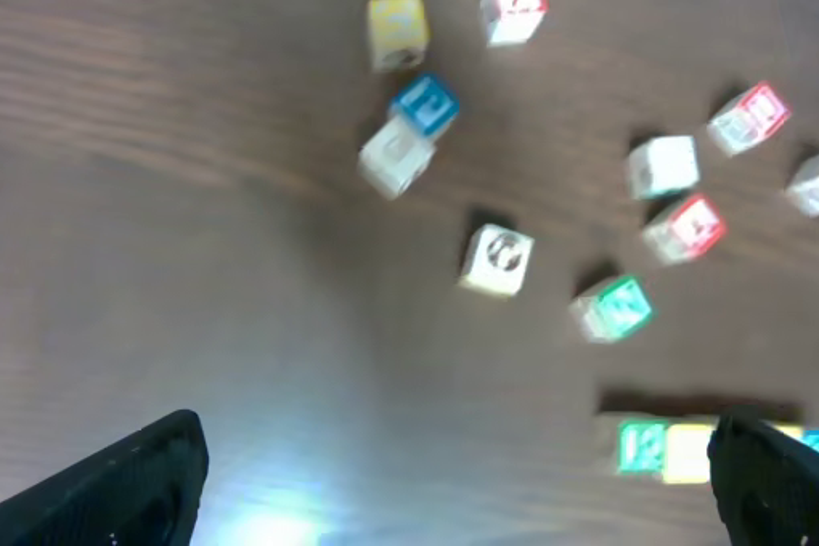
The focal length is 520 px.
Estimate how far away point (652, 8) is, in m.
0.378
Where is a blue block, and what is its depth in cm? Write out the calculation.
Pixel: (426, 105)
Opposite edges: (407, 89), (446, 127)
Span in the image = √((446 − 407)² + (127 − 89)²) = 54 px
True span ≈ 3.1 cm
Depth = focal length × true span / span in the image = 520 × 3.1 / 54 = 29.9 cm
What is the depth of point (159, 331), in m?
0.281
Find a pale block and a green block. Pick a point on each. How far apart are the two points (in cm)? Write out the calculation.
Pale block: pixel (501, 248), depth ≈ 29.5 cm
Green block: pixel (639, 432), depth ≈ 29.7 cm
Gap in the image plane ≈ 13.2 cm
Depth gap = 29.7 − 29.5 = 0.2 cm
Total distance = √(gap in the image plane² + depth gap²) = √(13.2² + 0.2²) = 13.2 cm
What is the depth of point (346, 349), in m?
0.299
